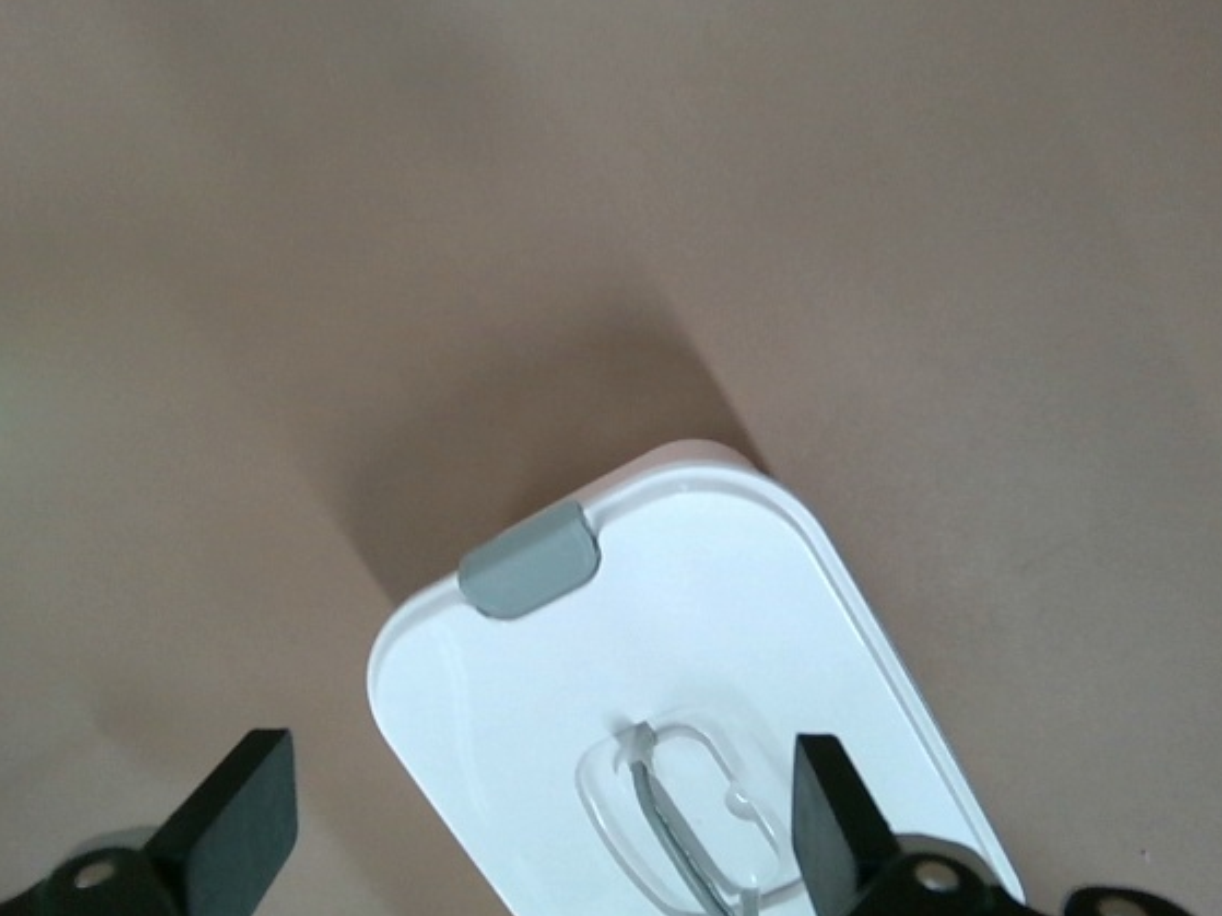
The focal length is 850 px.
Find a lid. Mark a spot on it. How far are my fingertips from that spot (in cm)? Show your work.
Where the fingertips would meet: at (543, 777), depth ~ 16.4 cm
Lid: at (597, 698), depth ~ 39.5 cm
Forward = object depth - fingertip depth = 39.5 - 16.4 = 23.1 cm
Right of the fingertips ~ 1.1 cm
Down from the fingertips ~ 5.0 cm
Distance = sqrt(forward**2 + right**2 + down**2) = sqrt(23.1**2 + 1.1**2 + 5.0**2) = 23.7 cm
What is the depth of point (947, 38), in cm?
43.6
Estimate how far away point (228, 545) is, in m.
0.565
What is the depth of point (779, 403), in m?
0.501
